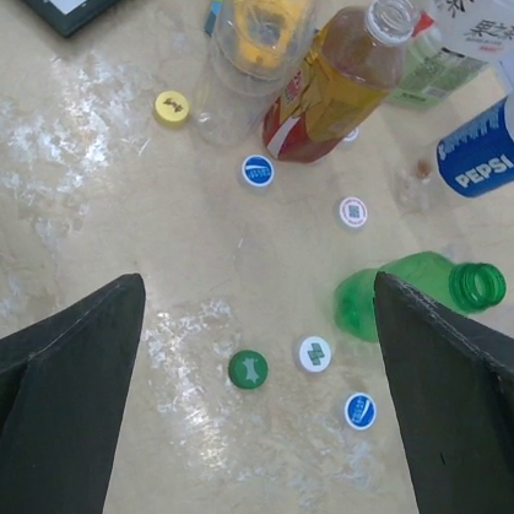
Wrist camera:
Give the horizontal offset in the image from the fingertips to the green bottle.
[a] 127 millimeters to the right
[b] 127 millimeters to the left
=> a
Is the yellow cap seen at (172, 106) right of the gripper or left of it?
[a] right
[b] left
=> b
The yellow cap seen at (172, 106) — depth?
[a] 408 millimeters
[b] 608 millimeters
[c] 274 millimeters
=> a
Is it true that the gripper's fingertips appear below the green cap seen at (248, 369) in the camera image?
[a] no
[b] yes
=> a
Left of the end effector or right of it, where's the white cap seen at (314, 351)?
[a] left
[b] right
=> b
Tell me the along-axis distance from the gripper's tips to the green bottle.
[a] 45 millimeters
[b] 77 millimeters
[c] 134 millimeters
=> b
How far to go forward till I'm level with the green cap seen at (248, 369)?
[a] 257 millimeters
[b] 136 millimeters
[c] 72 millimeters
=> c
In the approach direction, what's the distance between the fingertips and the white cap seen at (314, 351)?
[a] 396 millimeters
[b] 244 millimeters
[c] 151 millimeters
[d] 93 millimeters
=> d
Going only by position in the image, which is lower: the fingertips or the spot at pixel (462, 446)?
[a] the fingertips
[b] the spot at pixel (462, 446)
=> b
